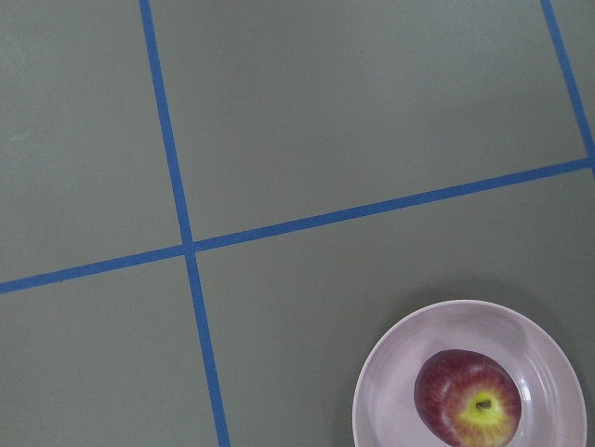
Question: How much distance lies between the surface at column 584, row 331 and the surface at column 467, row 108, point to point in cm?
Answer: 23.9

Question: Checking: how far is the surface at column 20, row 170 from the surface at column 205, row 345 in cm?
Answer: 25.3

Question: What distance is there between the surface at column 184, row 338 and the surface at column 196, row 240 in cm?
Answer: 9.3

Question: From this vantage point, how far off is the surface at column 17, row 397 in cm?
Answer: 40.1

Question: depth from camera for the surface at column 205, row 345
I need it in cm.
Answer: 40.5

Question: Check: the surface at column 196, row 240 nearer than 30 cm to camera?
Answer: no

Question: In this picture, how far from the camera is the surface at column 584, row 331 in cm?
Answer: 40.3

